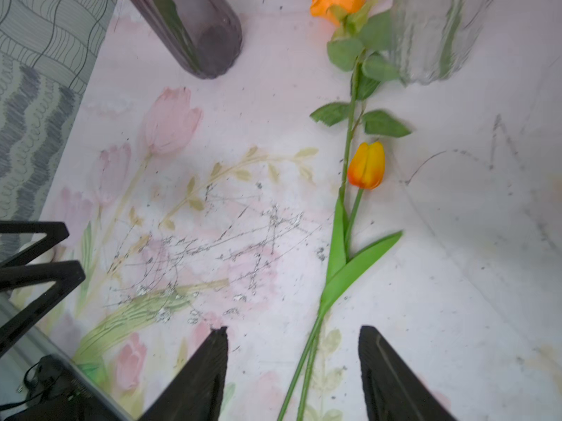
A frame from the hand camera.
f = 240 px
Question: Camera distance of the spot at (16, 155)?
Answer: approx. 17.8 in

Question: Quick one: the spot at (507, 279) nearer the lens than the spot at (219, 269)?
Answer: yes

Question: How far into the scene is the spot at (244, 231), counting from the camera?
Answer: approx. 11.7 in

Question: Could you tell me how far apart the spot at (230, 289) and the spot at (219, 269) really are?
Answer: approx. 1.1 in

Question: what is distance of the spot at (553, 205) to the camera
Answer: approx. 7.5 in

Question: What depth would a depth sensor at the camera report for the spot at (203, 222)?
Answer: approx. 12.7 in

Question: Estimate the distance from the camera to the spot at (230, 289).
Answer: approx. 11.6 in

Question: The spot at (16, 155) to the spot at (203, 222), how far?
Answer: approx. 16.5 in

